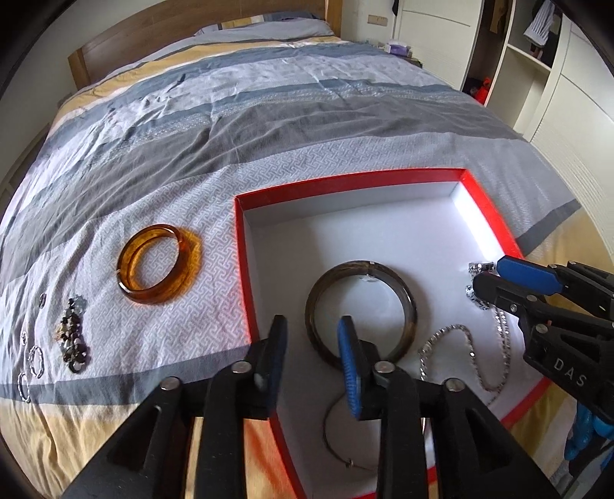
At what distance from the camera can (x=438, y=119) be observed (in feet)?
1.011

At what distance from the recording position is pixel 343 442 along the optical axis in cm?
11.5

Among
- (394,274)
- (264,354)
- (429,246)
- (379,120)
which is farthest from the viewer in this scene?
(379,120)

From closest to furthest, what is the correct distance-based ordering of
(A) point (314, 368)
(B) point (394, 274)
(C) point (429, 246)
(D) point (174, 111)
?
1. (A) point (314, 368)
2. (B) point (394, 274)
3. (C) point (429, 246)
4. (D) point (174, 111)

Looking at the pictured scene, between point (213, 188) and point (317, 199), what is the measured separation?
11.1 centimetres

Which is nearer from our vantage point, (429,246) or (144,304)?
(144,304)

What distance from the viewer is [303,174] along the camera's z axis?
220 millimetres

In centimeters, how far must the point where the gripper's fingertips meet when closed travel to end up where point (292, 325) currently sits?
2.4

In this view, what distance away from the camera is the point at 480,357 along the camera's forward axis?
0.139 meters

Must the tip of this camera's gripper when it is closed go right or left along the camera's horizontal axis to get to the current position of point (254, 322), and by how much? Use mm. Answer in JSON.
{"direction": "left", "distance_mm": 31}

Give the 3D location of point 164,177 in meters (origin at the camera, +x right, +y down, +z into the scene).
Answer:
(-0.171, -0.097, 0.223)

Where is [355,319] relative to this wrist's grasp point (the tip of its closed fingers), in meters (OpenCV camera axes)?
(0.029, 0.004, 0.023)

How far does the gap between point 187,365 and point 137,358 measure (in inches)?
1.81

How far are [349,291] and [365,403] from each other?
10.3 centimetres

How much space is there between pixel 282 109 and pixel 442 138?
23.8 cm

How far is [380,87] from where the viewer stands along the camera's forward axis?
15.10 inches

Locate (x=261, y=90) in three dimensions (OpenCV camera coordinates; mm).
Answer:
(-96, -326, 359)

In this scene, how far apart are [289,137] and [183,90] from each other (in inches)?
17.53

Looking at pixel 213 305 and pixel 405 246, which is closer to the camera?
pixel 213 305

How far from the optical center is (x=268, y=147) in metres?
0.245

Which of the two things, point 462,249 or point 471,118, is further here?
point 471,118

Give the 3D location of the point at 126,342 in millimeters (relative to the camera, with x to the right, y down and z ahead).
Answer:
(-145, 63, 134)

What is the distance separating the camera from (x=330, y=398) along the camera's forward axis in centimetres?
12.9

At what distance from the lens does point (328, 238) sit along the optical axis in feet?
0.591

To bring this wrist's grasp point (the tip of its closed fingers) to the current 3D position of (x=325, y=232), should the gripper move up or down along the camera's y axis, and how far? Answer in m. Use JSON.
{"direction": "up", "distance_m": 0.058}

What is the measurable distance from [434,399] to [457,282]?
0.135 m

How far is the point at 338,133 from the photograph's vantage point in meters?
0.260
